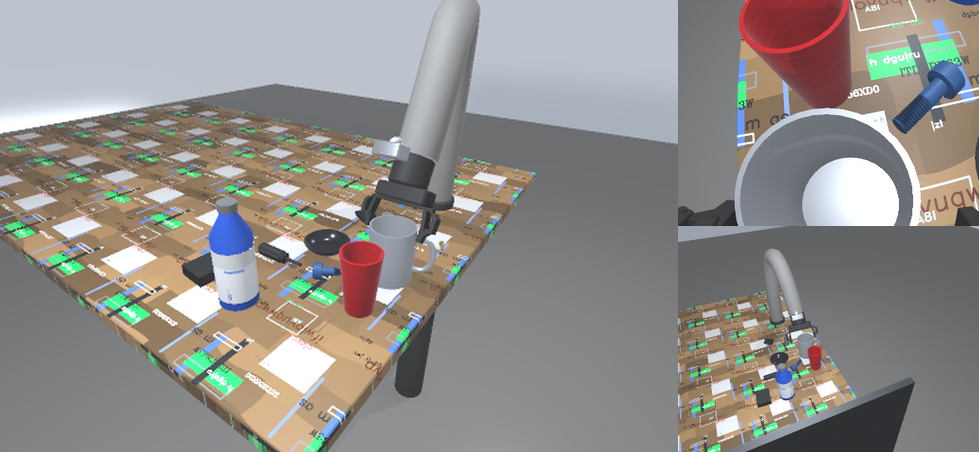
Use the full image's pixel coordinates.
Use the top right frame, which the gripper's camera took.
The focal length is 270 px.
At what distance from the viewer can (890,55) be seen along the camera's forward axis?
0.242 m

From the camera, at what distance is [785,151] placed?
0.477 ft

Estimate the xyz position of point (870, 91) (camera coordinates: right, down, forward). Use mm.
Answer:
(37, -19, 233)

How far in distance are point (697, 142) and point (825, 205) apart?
1.001m

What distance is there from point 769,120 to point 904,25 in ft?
0.531

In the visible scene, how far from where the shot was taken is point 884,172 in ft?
0.662

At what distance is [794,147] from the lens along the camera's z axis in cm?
15.1

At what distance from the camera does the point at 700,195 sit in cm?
94.9

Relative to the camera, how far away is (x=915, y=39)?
0.243 m

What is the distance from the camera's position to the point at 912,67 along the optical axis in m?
0.233

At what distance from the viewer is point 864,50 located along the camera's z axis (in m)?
0.249

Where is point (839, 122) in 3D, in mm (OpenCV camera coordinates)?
(6, 4, 128)

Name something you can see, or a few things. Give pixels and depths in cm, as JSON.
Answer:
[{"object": "cup", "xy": [798, 22], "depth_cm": 19.6}, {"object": "bolt", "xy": [929, 97], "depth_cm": 19.7}, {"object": "mug", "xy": [826, 197], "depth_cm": 20.3}]

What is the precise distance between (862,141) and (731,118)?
3.220 ft
